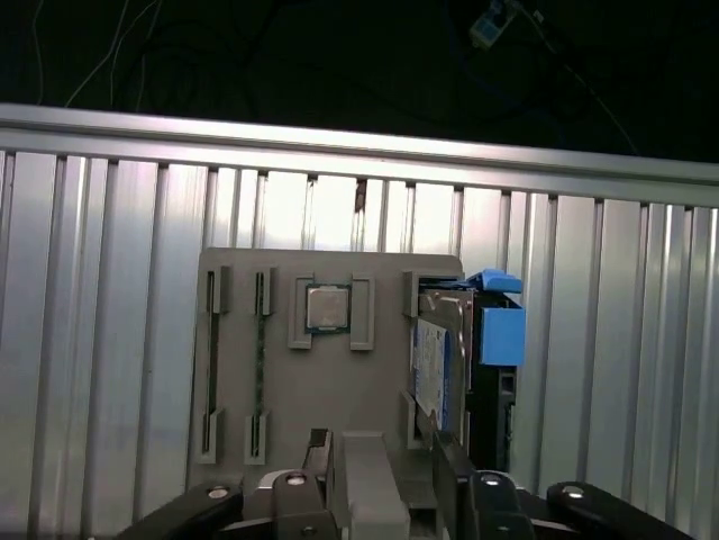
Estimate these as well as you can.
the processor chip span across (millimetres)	31
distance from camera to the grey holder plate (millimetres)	346
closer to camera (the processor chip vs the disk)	disk
